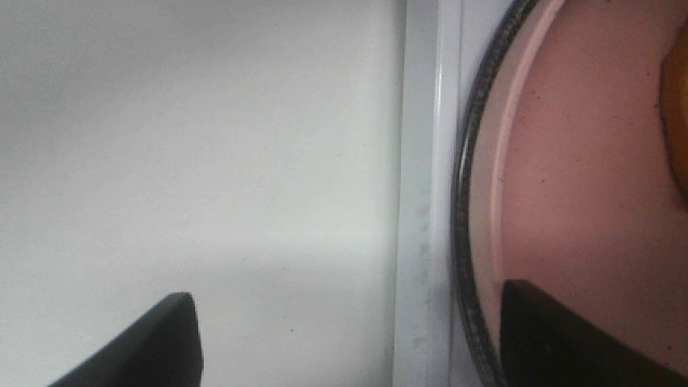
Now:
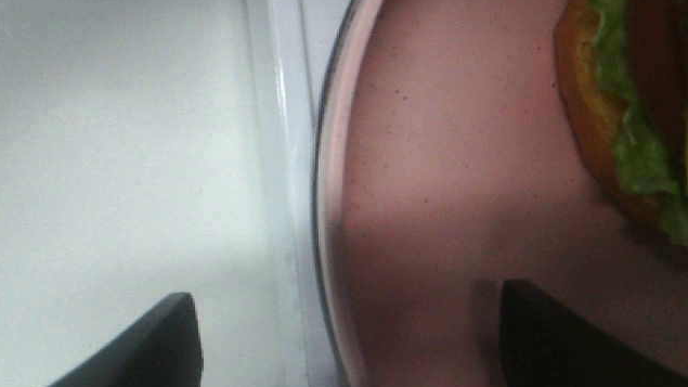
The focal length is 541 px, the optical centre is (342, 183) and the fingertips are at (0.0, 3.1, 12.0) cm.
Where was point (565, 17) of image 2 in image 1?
[674, 51]
